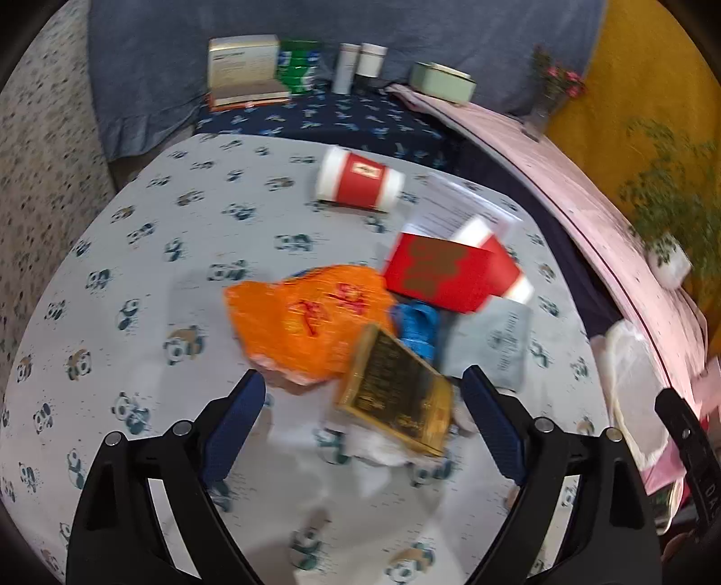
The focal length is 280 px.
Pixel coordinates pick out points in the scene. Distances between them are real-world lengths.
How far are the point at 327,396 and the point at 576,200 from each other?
0.711 metres

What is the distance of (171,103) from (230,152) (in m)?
0.494

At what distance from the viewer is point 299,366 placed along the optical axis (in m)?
0.161

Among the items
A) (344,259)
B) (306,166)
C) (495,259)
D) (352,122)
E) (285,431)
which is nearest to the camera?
(285,431)

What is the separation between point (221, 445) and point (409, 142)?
0.750 meters

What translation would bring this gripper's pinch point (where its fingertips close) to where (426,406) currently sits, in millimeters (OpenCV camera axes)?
(41, 37, 29)

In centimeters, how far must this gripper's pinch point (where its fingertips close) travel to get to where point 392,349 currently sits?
3.8

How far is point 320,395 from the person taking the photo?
7.17 inches

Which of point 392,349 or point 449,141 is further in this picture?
point 449,141

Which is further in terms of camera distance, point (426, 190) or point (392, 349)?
point (426, 190)

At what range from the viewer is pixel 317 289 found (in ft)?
0.687

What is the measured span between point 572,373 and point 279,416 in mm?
296

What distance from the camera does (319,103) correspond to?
2.113ft

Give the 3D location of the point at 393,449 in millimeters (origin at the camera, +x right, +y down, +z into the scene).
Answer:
(19, 92, 143)

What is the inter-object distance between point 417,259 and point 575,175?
96.7cm

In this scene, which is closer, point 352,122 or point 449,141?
point 352,122

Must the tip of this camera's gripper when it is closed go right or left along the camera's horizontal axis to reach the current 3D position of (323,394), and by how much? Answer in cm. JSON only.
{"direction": "left", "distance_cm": 2.6}

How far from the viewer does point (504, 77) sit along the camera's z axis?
779mm

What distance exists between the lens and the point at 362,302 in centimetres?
21.0

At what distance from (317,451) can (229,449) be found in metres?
0.099

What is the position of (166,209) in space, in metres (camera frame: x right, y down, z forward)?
(-0.232, -0.099, 0.260)

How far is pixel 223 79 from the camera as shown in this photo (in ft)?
1.771

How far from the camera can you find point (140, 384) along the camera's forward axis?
14.8cm

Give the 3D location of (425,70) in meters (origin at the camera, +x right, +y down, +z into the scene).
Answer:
(0.204, -0.704, 0.657)

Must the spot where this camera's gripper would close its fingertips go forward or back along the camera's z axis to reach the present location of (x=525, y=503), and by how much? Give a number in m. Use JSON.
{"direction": "back", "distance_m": 0.089}

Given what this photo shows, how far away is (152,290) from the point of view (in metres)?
0.196

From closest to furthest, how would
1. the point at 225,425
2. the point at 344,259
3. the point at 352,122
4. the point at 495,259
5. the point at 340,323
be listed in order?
the point at 225,425
the point at 340,323
the point at 495,259
the point at 344,259
the point at 352,122
